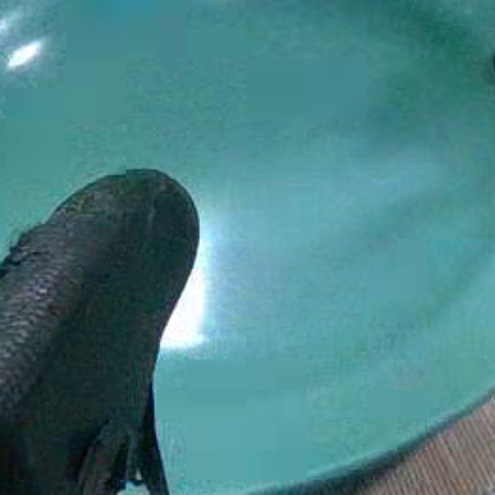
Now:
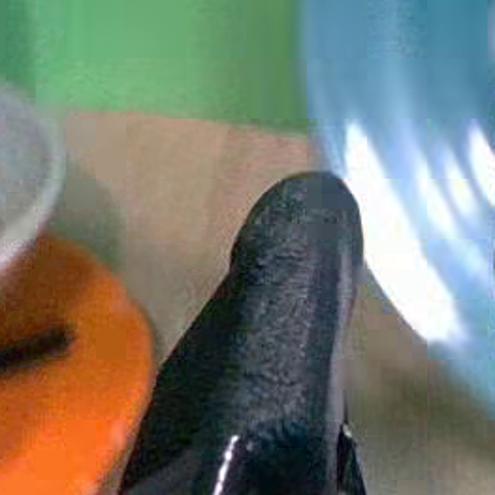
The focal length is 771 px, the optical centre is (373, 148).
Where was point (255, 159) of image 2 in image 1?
out of view
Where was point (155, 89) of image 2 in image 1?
out of view
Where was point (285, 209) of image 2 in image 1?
on the gripper
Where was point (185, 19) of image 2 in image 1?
out of view
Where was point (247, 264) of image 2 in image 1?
on the gripper
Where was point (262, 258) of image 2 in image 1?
on the gripper
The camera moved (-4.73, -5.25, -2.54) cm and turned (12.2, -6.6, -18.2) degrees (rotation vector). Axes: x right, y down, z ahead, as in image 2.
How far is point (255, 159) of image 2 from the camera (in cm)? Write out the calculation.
Match in image 1: out of view, so can't triangulate
Depth by eye ≈ 42.4 cm
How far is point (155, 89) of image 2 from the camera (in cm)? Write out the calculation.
Match in image 1: out of view, so can't triangulate
Depth by eye ≈ 42.7 cm
